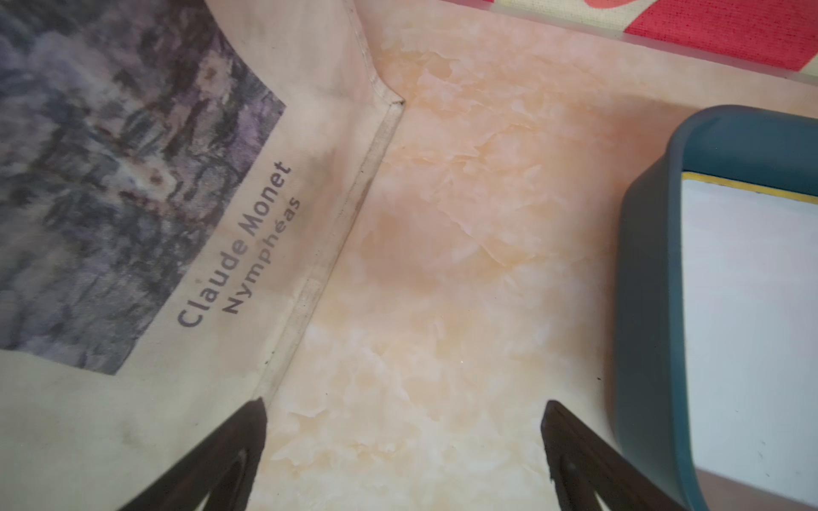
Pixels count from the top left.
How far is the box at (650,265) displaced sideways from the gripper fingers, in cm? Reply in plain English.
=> Compared with the fingertips, the box at (650,265) sits off to the side by 15.1 centimetres to the right.
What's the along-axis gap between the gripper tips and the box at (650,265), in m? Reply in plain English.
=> The box at (650,265) lies ahead of the gripper tips, along the gripper axis, by 0.090 metres.
